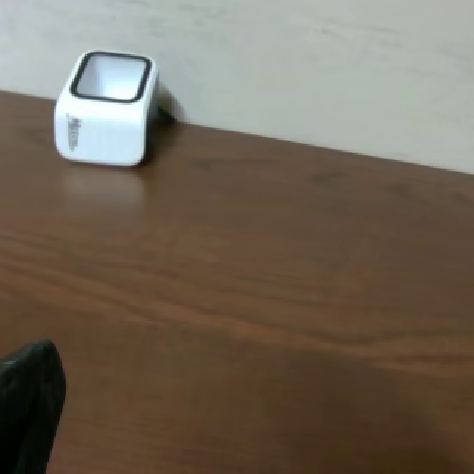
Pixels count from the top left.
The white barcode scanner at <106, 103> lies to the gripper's left.
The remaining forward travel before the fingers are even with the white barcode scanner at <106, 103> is 385 millimeters.
